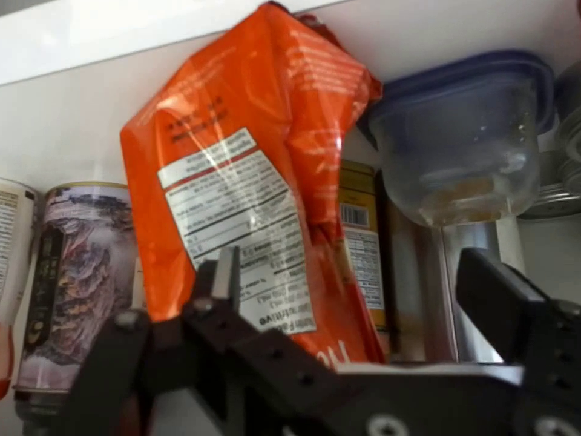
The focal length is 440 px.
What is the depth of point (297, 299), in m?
0.15
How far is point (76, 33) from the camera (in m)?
0.19
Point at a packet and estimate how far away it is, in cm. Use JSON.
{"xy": [264, 200], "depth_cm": 15.8}
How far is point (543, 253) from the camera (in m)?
0.29
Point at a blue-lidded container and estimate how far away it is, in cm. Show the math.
Position in the image: (463, 139)
Opposite edges: (382, 169), (554, 118)
Apparent span = √((554 - 382)² + (169 - 118)²) = 179 px
Real span ≈ 7.7 cm
Depth = focal length × real span / apparent span = 440 × 7.7 / 179 = 18.9 cm
